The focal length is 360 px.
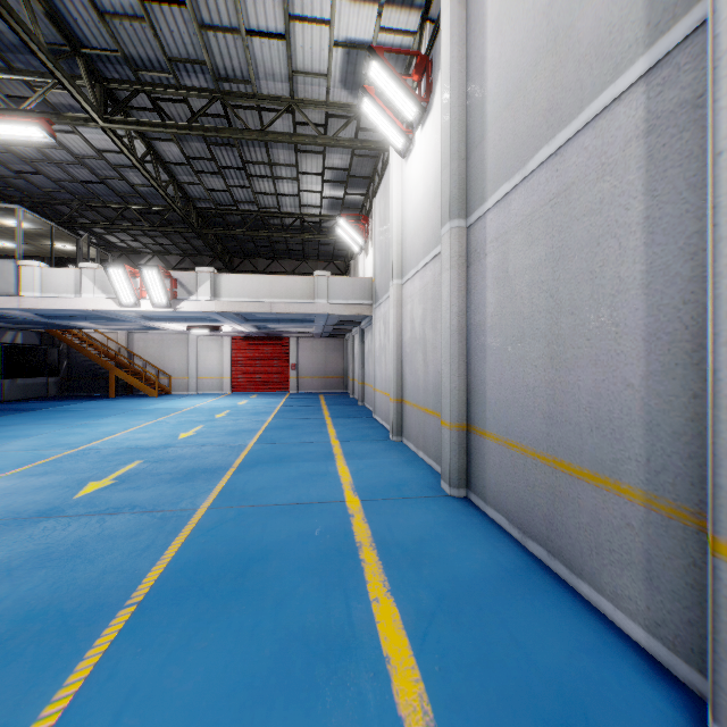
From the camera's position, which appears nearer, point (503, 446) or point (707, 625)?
point (707, 625)

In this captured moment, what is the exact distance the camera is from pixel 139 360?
76.9 ft

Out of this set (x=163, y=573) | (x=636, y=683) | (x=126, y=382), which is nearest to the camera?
(x=636, y=683)

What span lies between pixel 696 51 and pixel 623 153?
2.00ft

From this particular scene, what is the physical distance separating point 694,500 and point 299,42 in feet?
34.7

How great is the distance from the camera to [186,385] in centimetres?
2386

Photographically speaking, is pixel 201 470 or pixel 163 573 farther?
pixel 201 470

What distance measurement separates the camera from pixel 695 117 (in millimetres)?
2189

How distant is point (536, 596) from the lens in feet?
10.1

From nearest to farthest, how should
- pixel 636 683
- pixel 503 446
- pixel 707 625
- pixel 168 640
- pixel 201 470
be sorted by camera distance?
pixel 707 625 → pixel 636 683 → pixel 168 640 → pixel 503 446 → pixel 201 470

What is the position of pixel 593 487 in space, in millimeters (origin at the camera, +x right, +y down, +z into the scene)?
(1887, 1021, 2982)

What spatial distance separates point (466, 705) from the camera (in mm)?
2105

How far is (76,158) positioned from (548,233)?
16.0 m

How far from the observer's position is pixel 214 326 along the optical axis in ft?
60.4

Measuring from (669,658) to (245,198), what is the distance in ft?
58.3

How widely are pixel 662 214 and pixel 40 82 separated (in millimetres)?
13502

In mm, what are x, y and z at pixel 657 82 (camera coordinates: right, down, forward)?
(1966, -1882, 2434)

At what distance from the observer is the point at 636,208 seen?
259 cm

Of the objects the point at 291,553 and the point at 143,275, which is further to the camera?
the point at 143,275

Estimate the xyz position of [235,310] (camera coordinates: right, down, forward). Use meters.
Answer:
(-4.54, -1.88, 12.91)

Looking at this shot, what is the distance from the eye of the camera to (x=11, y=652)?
2494mm

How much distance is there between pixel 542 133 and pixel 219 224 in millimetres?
18418

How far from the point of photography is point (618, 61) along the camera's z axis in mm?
2740
